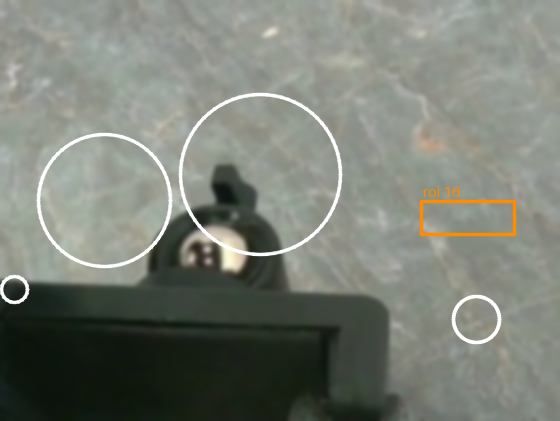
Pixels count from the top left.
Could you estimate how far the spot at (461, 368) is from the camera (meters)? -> About 0.33 meters
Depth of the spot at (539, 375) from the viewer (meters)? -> About 0.32 meters
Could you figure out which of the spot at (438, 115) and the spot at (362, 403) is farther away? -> The spot at (438, 115)
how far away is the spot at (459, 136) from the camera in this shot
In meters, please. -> About 0.41 meters
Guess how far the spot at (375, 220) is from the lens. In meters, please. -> About 0.39 meters
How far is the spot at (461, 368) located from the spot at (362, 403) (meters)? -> About 0.21 meters
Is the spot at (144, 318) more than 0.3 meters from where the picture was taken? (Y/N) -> N
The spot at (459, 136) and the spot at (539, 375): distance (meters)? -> About 0.14 meters
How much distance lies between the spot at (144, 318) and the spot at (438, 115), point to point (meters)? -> About 0.30 meters
